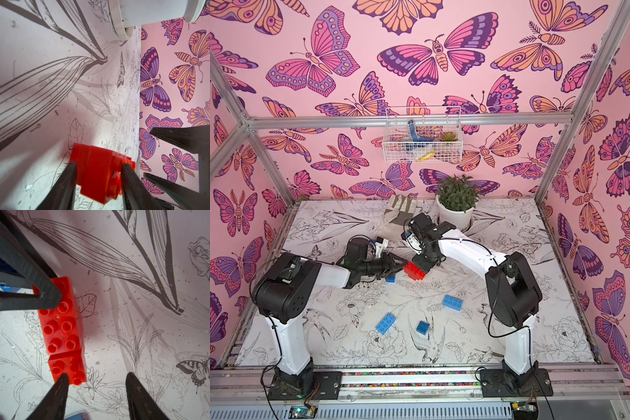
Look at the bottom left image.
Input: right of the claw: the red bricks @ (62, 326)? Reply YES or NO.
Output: NO
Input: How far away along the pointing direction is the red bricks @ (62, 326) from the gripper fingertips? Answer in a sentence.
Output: Projected onto the approach axis, the distance from the fingertips to the red bricks @ (62, 326) comes to 2.3 cm.
